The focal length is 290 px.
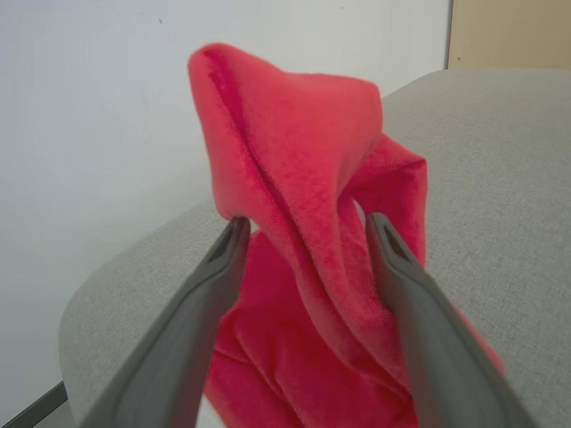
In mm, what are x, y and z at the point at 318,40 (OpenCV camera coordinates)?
(94, -486, 810)

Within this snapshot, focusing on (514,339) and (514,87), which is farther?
(514,87)

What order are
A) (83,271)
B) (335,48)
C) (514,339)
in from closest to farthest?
(514,339) < (83,271) < (335,48)

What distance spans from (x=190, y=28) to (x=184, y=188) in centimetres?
32.6

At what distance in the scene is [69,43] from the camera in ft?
1.42

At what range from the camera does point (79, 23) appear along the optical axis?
1.418ft

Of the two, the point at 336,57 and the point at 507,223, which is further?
the point at 336,57

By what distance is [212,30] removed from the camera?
23.06 inches

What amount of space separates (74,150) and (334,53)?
735mm

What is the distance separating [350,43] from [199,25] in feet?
1.74

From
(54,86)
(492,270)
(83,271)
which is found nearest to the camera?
(492,270)

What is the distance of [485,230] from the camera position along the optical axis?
23.3cm

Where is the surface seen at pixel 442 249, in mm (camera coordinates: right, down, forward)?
(123, 28, 225)

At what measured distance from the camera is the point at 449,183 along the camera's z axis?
0.28 metres

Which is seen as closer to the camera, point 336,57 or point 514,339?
point 514,339

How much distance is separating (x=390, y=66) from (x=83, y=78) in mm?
1057

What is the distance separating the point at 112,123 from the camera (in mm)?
522

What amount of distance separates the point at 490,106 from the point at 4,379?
964mm

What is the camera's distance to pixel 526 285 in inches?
7.71

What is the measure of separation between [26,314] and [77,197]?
239 millimetres

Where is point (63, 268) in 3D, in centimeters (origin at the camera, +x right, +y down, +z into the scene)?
(-41.8, 10.3, 55.2)

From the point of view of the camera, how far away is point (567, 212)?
0.24 meters

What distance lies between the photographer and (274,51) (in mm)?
716
